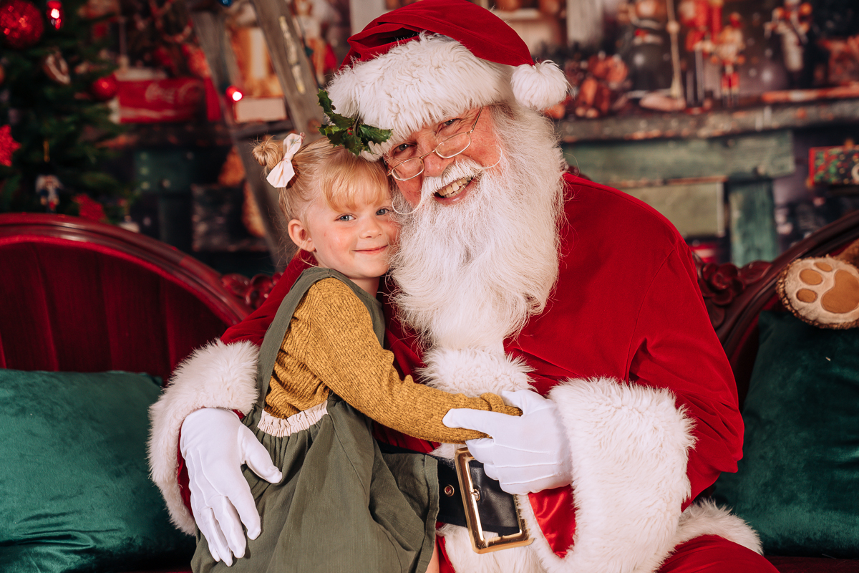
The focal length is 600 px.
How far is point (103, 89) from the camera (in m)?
3.596
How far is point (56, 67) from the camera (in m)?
3.420
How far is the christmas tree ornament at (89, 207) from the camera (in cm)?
346.5
